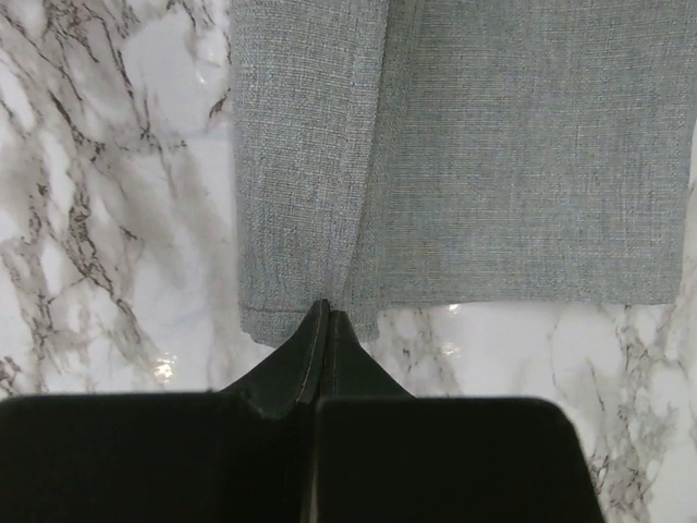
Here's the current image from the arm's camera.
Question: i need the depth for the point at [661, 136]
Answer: Somewhere near 17.5 cm.

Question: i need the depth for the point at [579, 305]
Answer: Somewhere near 20.0 cm.

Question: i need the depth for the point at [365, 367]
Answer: Somewhere near 9.2 cm.

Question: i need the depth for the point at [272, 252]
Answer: Somewhere near 14.3 cm.

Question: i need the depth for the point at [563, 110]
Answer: Somewhere near 17.0 cm.

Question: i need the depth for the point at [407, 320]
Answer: Somewhere near 19.5 cm.

